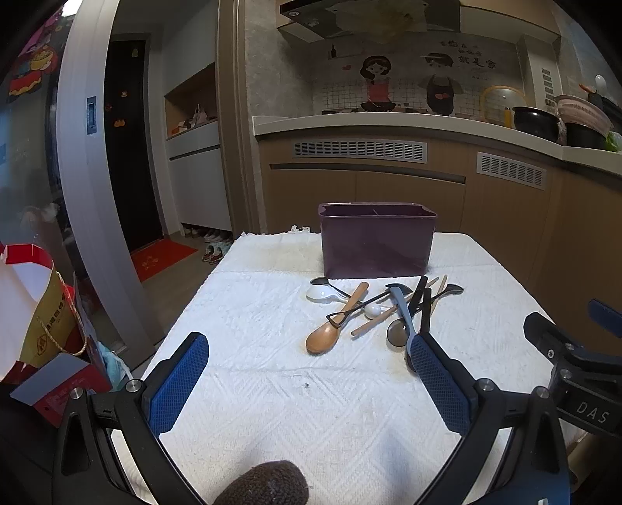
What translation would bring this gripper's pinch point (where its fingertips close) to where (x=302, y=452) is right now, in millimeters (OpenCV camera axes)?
(-6, 123, 24)

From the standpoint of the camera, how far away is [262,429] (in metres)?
0.175

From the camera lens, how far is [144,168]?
1.743 m

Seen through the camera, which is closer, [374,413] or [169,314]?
[374,413]

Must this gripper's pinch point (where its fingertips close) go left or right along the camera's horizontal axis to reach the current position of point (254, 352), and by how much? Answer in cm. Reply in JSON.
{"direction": "left", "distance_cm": 6.5}

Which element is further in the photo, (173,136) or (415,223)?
(173,136)

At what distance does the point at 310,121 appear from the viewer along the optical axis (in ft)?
2.896

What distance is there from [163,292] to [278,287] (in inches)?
49.78

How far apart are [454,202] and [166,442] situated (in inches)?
39.14

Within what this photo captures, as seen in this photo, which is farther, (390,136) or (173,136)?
(173,136)

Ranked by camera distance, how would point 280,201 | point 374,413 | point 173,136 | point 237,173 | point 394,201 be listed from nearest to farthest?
point 374,413, point 394,201, point 237,173, point 280,201, point 173,136

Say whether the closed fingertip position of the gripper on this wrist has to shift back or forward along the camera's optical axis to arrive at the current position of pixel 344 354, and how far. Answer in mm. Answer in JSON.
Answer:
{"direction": "forward", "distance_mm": 124}

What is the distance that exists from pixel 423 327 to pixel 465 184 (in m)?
0.709

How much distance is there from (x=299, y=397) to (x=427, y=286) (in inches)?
10.49

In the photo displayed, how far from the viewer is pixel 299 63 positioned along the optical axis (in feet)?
3.780

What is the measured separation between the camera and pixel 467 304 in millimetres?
304

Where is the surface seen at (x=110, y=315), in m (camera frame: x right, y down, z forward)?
(-0.737, 0.191, 0.643)

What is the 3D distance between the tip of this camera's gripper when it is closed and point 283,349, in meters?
0.153

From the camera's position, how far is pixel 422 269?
0.380 metres

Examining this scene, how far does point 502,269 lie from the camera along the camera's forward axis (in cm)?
37.5

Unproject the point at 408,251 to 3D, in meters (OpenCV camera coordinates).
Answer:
(0.158, -0.020, 0.363)

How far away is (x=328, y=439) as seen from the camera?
16.5cm

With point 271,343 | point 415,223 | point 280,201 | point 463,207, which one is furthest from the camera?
point 280,201

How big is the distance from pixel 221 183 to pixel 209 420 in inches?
65.88

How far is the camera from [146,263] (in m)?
1.660

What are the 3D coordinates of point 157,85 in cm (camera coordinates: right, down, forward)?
(-142.8, -167.3, 141.4)

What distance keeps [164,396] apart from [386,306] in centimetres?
30.3
